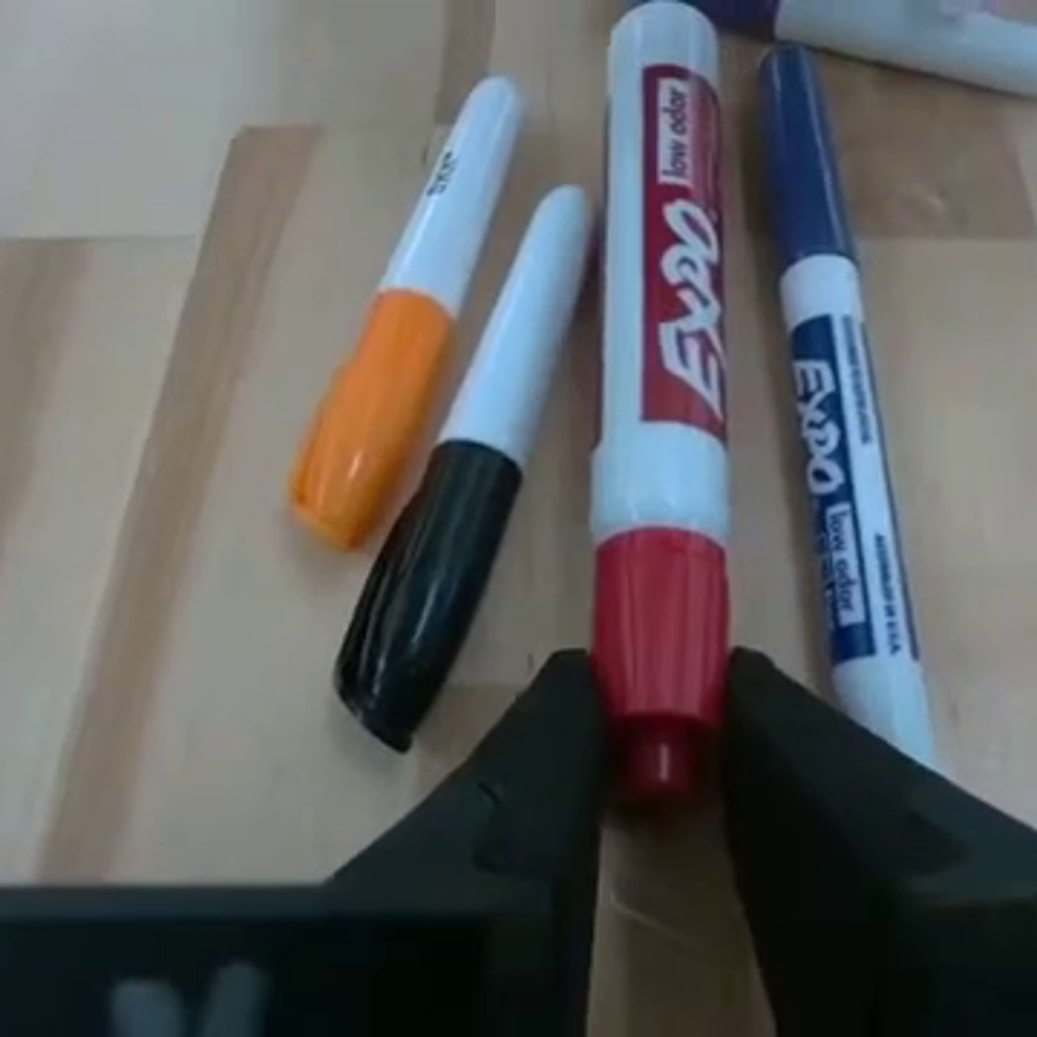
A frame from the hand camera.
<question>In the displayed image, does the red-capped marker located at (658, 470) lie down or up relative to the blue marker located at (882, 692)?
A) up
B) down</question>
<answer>A</answer>
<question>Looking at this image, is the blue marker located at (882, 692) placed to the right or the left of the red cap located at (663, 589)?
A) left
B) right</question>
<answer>B</answer>
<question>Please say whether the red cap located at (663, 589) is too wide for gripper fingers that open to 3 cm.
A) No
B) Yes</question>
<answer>A</answer>
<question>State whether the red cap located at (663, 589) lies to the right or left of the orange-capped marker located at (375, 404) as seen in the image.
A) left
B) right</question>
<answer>B</answer>
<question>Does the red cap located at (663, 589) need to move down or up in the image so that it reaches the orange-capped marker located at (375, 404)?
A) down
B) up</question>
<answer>B</answer>
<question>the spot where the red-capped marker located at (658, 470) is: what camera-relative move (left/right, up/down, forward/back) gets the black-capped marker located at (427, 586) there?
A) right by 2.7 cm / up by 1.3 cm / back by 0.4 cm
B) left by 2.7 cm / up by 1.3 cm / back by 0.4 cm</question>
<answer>A</answer>
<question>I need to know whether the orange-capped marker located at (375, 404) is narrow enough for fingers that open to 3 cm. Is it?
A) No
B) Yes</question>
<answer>B</answer>
